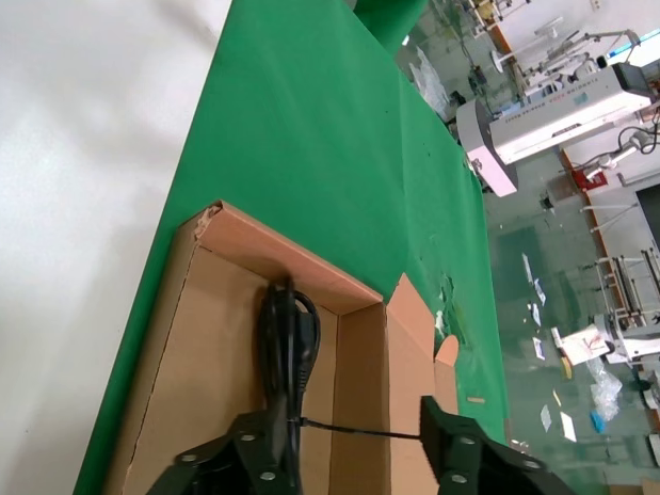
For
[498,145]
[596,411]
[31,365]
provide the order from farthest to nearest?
1. [596,411]
2. [498,145]
3. [31,365]

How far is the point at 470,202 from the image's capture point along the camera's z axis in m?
0.766

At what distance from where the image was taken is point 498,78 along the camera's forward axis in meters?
4.320

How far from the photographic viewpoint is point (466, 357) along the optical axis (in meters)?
0.556

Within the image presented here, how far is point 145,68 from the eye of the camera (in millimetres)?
295

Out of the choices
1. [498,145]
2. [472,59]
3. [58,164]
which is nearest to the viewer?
[58,164]

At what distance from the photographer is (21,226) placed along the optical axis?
0.208 m

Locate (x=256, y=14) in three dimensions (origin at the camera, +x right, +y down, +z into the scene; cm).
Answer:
(-7.5, -23.7, 42.3)

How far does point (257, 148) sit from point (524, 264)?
3.417m

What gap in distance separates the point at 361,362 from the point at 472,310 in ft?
1.076

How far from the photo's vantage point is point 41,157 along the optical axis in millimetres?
223

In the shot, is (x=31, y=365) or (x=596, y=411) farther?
(x=596, y=411)

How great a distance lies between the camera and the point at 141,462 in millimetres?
222

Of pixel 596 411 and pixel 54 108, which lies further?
pixel 596 411

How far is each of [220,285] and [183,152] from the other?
0.100 m

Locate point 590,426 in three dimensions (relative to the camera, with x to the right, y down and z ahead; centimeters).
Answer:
(208.0, 142.8, 328.3)

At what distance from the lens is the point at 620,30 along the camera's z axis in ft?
13.494

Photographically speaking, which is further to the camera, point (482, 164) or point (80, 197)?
point (482, 164)

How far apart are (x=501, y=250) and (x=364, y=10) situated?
2.333 metres

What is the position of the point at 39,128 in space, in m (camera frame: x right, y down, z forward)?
(-0.159, -0.065, 0.227)

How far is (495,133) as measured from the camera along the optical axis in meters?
2.689

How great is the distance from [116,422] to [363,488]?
181 mm

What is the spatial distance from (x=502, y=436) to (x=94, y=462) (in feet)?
1.754
